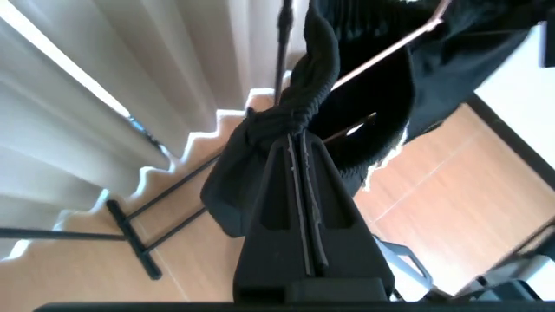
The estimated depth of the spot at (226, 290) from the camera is 114 centimetres.
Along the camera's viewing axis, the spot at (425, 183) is 132 centimetres out.
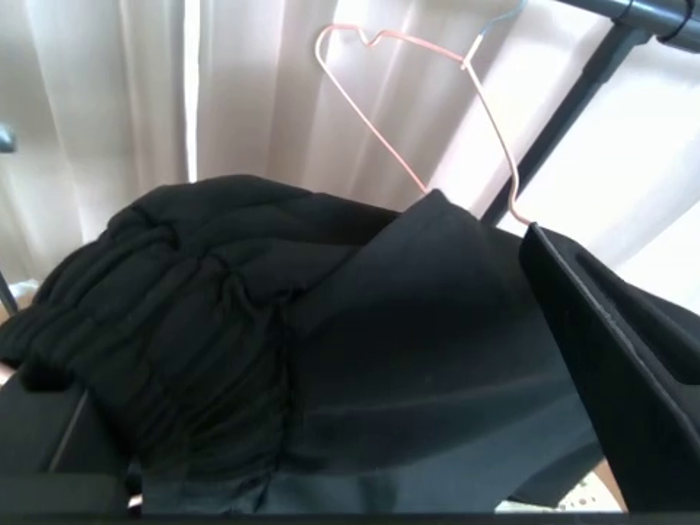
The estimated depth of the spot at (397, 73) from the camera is 63 centimetres.
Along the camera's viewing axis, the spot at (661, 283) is 85 centimetres out.
